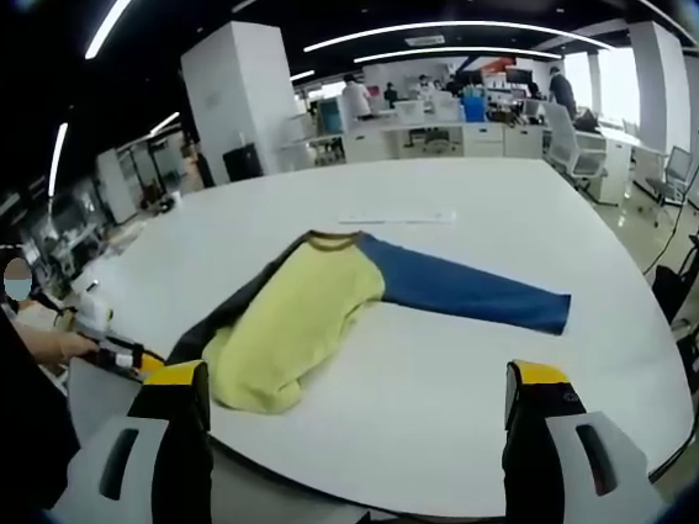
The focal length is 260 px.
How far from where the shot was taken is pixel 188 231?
952 millimetres

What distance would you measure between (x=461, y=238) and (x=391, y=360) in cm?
31.9

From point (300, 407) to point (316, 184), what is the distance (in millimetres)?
906

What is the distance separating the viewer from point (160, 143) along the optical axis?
4.643m

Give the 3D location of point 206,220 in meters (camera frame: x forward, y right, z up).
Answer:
(1.007, -0.622, 0.176)

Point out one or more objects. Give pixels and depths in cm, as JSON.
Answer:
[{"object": "blue sleeve", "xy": [465, 289], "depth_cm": 39.4}, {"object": "large white table", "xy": [460, 363], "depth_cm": 29.4}, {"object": "dark sleeve", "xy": [220, 312], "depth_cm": 46.6}]

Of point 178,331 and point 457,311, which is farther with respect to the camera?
point 178,331

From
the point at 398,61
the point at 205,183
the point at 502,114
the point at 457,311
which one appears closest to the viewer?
the point at 457,311

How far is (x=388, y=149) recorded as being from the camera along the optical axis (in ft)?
8.219

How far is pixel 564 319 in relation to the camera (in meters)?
0.283

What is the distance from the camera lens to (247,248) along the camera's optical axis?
688mm

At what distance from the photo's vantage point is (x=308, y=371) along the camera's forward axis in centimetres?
33.5

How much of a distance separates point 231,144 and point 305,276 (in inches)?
119.06

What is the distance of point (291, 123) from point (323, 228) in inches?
94.52

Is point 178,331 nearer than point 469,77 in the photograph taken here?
Yes

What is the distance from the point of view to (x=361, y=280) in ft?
1.509

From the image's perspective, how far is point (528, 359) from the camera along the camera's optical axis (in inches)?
10.34

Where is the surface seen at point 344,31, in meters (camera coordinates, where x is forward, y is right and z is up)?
(3.566, -0.133, 4.408)
